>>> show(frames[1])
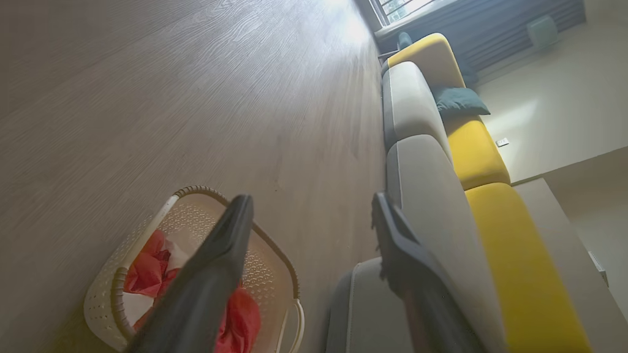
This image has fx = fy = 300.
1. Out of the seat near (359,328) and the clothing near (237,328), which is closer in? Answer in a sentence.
The nearer one is the clothing.
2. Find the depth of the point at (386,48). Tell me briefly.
140.2 inches from the camera.
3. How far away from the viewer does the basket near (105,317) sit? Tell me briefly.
Somewhere near 13.6 inches.
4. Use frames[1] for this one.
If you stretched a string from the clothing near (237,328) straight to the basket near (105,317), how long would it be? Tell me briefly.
Approximately 7.6 inches.
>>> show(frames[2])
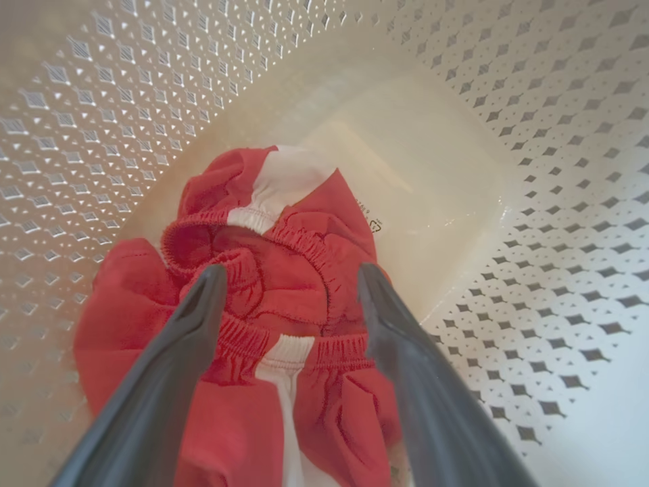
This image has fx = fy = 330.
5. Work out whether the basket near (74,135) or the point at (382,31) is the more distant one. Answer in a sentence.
It would be the point at (382,31).
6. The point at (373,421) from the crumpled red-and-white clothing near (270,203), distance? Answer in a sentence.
I get 3.9 inches.
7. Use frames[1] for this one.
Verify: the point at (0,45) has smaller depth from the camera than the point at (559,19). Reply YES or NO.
YES.
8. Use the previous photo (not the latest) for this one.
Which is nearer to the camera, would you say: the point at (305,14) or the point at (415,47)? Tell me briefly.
Should be the point at (305,14).
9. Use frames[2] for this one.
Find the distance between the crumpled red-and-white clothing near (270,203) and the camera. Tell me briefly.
About 5.9 inches from the camera.
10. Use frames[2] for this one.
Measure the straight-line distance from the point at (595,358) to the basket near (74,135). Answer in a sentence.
That's roughly 8.8 inches.
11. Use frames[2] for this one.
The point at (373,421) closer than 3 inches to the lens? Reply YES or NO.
NO.
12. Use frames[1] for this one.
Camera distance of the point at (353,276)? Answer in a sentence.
I'd estimate 32.7 inches.
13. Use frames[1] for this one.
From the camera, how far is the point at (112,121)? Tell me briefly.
Depth: 21.3 inches.
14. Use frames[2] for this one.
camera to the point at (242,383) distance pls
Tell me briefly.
Roughly 5.2 inches.
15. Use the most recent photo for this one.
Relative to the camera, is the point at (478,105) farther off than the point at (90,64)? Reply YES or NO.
YES.
